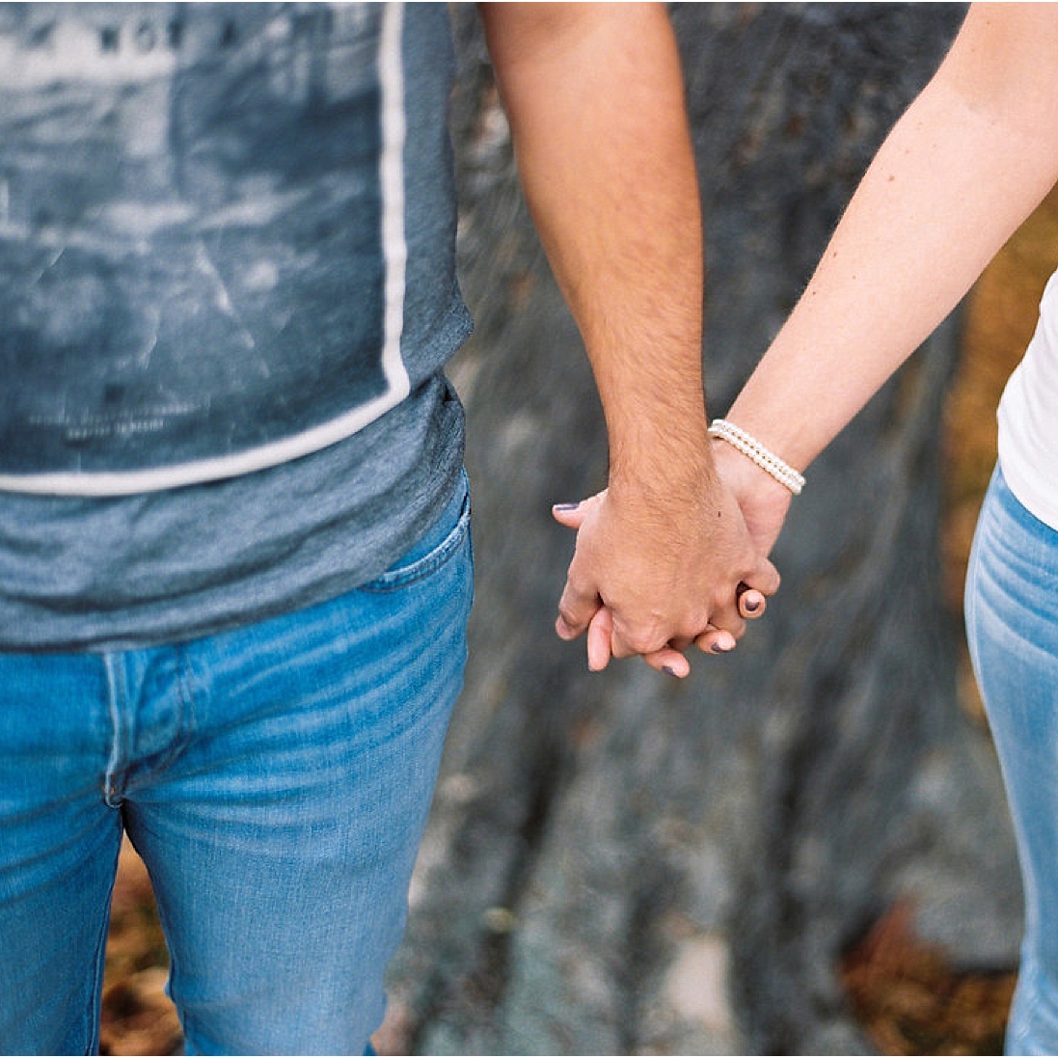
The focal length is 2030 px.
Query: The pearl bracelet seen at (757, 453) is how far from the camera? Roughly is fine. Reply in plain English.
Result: I'd estimate 1063 millimetres.
